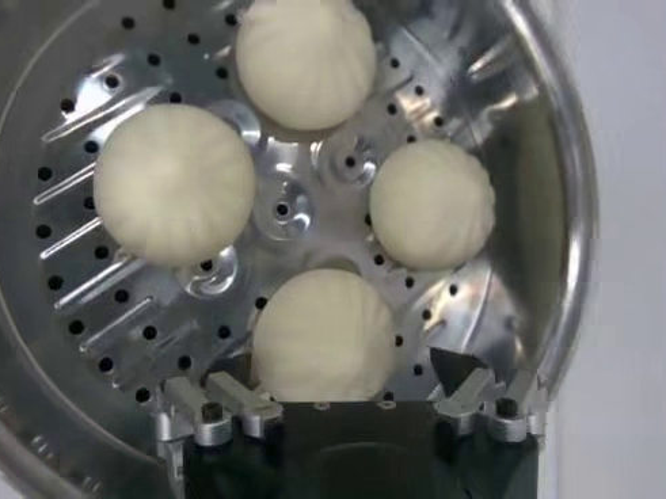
Estimate, in the real 3D scene, the distance from the surface at (x=258, y=450) to the steamed baozi at (x=172, y=182).
About 114 mm.
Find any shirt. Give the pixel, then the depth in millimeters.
Not in view.
what depth is the surface at (x=50, y=122) at
About 215 mm.
